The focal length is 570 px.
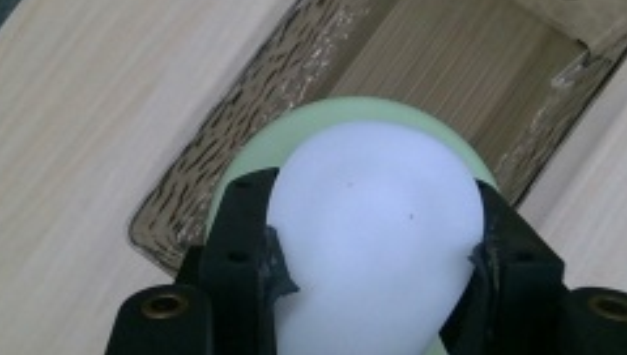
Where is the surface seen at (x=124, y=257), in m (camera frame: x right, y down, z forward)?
(-0.122, 0.051, 0.363)

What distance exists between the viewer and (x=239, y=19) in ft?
1.245

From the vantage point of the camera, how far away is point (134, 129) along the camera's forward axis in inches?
14.72

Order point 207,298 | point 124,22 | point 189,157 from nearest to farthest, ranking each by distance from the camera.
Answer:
1. point 207,298
2. point 189,157
3. point 124,22

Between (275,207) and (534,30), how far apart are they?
32.3 cm

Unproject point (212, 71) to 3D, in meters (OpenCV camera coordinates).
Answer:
(-0.067, -0.070, 0.376)

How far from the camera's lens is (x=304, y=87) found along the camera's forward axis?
36.8cm

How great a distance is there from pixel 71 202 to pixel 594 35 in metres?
0.345

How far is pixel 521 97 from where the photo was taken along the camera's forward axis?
0.360 meters

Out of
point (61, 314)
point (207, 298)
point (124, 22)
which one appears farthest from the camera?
point (124, 22)

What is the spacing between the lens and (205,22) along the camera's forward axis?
38.1 cm

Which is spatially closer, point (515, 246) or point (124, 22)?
point (515, 246)

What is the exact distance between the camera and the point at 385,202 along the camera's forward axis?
0.091 meters

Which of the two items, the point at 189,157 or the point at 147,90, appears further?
the point at 147,90

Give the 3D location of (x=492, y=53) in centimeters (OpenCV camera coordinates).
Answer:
(11.4, -7.9, 36.5)

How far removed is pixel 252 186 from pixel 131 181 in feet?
0.925

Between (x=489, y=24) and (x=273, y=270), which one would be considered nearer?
(x=273, y=270)

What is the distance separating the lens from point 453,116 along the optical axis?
1.186 feet

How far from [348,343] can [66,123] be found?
0.346 m

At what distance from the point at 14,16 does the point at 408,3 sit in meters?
0.270

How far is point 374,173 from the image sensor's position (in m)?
0.094

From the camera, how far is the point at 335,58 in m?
0.370
